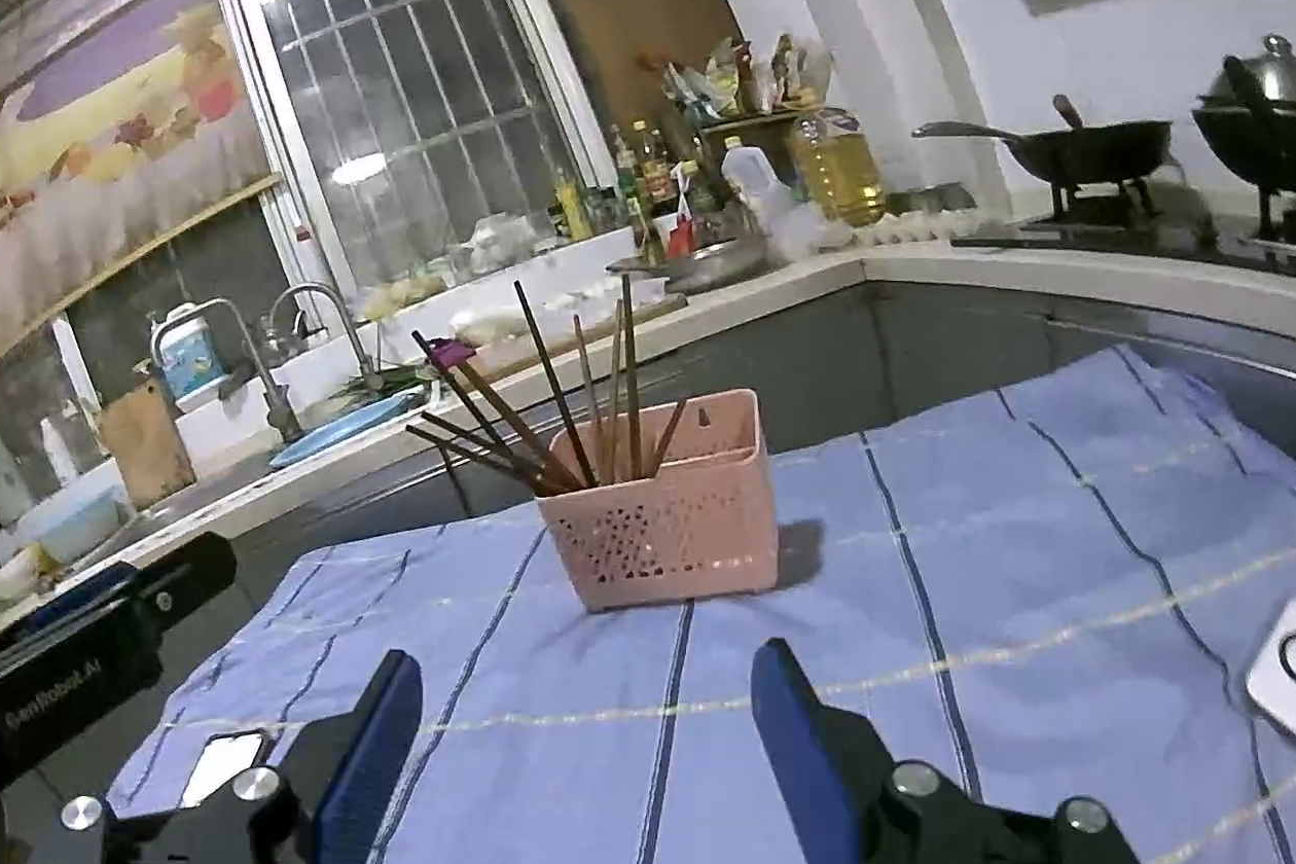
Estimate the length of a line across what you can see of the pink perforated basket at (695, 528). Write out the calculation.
Physical span ≈ 15.8 cm
Edge pixels: (544, 518), (770, 487)
Span in pixels = √((770 − 544)² + (518 − 487)²) = 228 px
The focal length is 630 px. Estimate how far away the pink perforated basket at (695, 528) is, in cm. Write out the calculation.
Depth = focal length × physical span / span in pixels = 630 × 15.8 / 228 = 43.7 cm
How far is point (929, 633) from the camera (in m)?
0.332
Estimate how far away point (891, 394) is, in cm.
102.1
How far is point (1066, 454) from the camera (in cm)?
41.2
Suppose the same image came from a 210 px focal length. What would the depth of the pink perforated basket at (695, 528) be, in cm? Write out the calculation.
Depth = focal length × physical span / span in pixels = 210 × 15.8 / 228 = 14.6 cm
